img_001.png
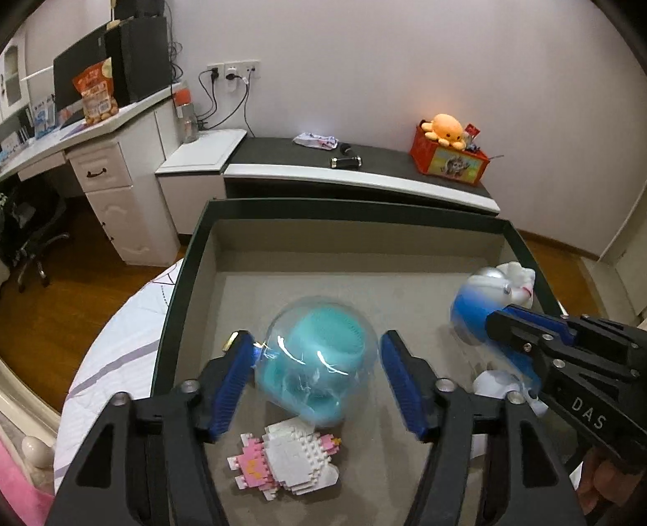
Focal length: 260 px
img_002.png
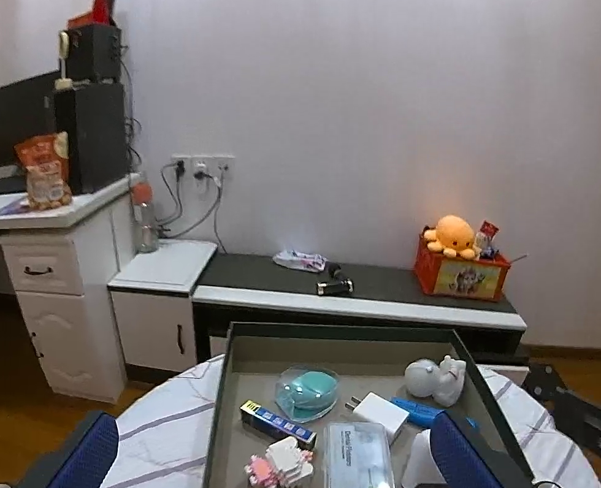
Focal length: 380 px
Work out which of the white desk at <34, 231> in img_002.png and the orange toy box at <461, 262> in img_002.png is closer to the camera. white desk
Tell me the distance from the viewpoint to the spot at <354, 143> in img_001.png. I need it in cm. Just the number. 113.4
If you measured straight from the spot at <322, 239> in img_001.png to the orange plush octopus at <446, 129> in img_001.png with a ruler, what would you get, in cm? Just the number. 98.4
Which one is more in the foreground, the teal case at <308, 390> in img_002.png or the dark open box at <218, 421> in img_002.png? dark open box
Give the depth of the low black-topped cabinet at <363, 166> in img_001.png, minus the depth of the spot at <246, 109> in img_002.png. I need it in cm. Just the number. -34.5
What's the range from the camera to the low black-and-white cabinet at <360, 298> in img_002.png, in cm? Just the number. 123.6
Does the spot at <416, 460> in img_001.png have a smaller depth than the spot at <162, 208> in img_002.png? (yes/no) yes
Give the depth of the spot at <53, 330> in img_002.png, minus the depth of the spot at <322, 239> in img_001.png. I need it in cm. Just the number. 83.8
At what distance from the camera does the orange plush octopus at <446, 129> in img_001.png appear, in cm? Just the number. 85.8
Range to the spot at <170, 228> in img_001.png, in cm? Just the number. 101.1
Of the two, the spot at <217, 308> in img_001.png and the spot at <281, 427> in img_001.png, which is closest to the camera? spot at <281, 427> in img_001.png
